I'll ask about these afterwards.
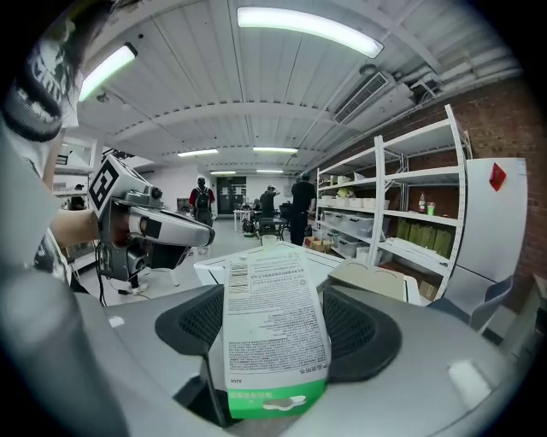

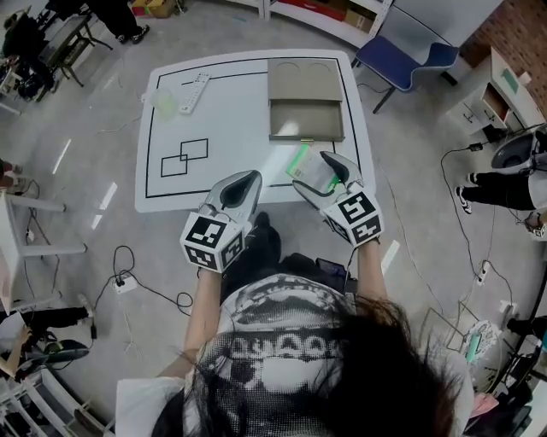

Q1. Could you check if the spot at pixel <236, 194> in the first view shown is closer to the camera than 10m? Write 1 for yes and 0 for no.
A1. 1

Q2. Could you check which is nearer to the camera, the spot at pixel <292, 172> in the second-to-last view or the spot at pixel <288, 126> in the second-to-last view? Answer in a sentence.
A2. When the spot at pixel <292, 172> in the second-to-last view and the spot at pixel <288, 126> in the second-to-last view are compared by distance to the camera, the closer is the spot at pixel <288, 126> in the second-to-last view.

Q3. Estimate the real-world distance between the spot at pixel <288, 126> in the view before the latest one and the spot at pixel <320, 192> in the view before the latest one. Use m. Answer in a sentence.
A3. In the real scene, the spot at pixel <288, 126> in the view before the latest one and the spot at pixel <320, 192> in the view before the latest one are separated by 1.87m, point to point.

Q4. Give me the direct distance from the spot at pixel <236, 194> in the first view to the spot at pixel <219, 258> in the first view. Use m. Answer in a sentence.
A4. The real-world distance between the spot at pixel <236, 194> in the first view and the spot at pixel <219, 258> in the first view is approximately 5.01m.

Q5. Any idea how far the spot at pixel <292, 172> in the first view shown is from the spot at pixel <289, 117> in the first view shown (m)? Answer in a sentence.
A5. Taking depth into account, the spot at pixel <292, 172> in the first view shown and the spot at pixel <289, 117> in the first view shown are 2.92m apart.

